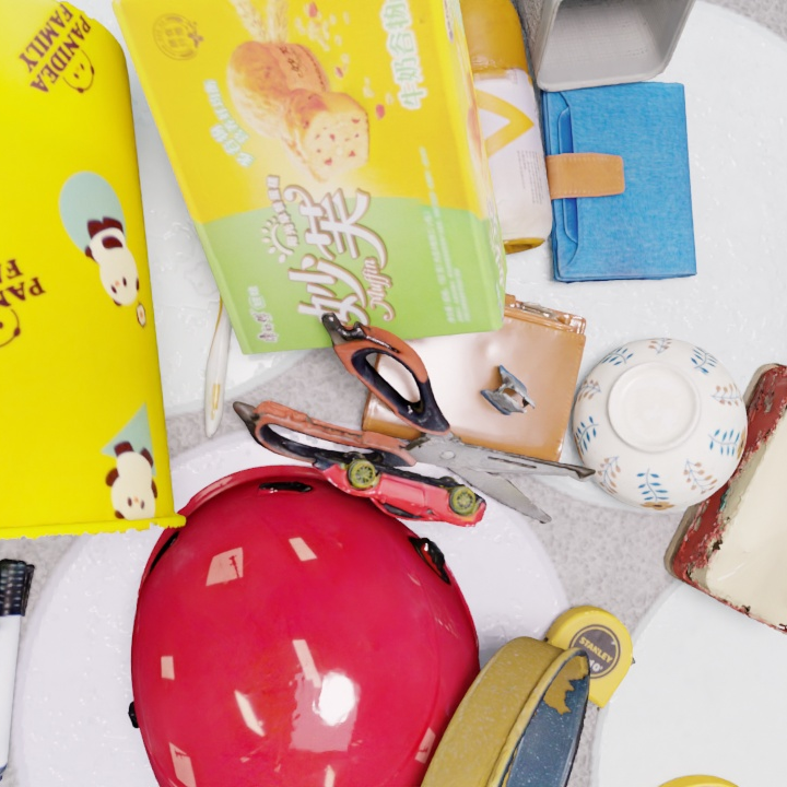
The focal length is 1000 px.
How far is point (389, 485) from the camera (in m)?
0.58
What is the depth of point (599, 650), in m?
0.65
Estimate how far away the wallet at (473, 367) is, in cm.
64.8
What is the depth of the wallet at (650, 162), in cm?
66.7
